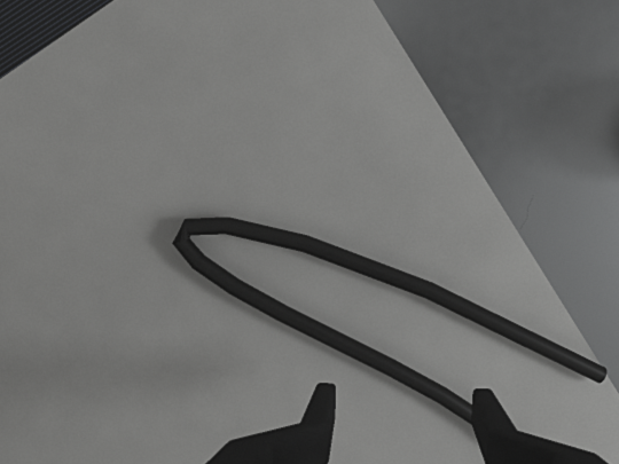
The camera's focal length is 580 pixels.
pixel column 414, row 210 fingertip range: 6 centimeters.
finger-to-pixel column 282, row 62 gap: 11 centimeters.
